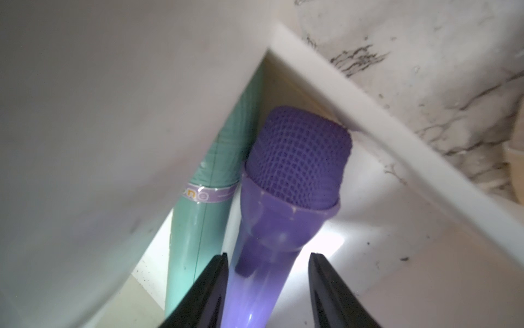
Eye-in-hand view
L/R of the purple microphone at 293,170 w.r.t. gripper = right
